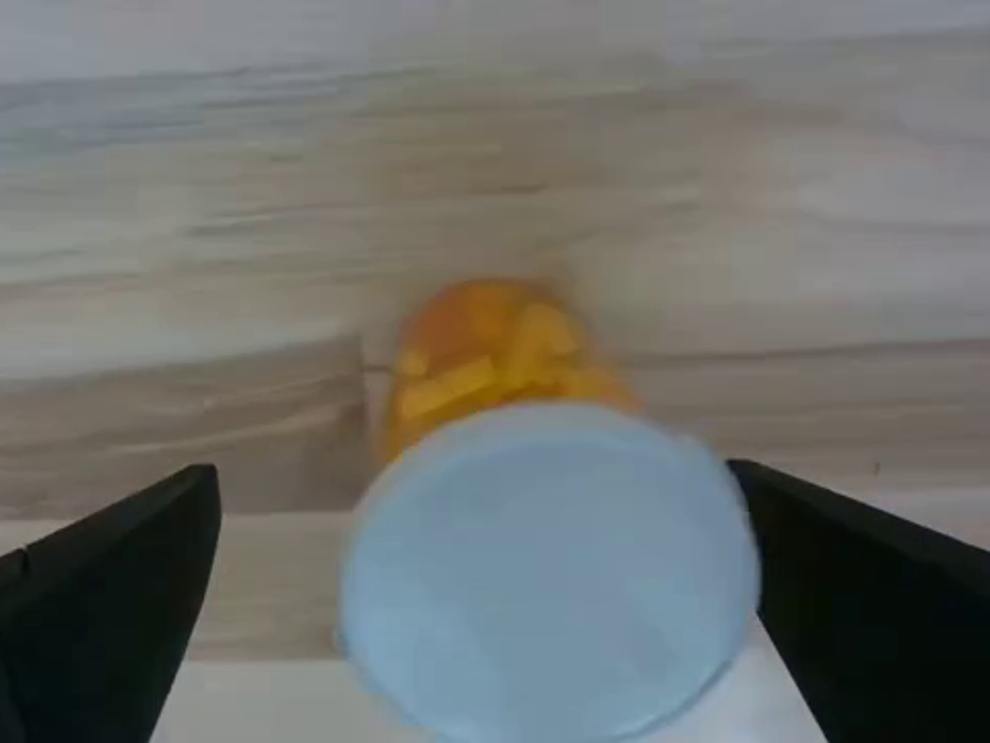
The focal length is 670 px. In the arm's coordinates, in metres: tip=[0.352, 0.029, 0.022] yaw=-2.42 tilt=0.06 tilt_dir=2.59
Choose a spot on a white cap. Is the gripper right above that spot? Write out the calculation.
White cap: pixel (551, 570)
Where the gripper would land: (470, 494)
Gap right in the image ≈ 0.005 m
Gap up in the image ≈ 0.014 m (measured in the arm's xy plane; from this camera angle, the point appears below the landing spot)
Image right, in the arm's axes = (cos(yaw), sin(yaw)) = (cos(-2.42), sin(-2.42)) = (-0.751, -0.661)
Image up, in the arm's axes = (-sin(yaw), cos(yaw)) = (0.661, -0.751)
Move = gap right * image right + gap up * image up = 0.005 * (-0.751, -0.661) + 0.014 * (0.661, -0.751) = (0.005, -0.014) m
Goal = tip + move = (0.352, 0.029) + (0.005, -0.014) = (0.357, 0.015) m
Distance to move = sqrt(0.005^2 + (-0.014)^2) = 0.015 m
Lined up (within 0.02 m)? 0.015 < 0.02, so yes
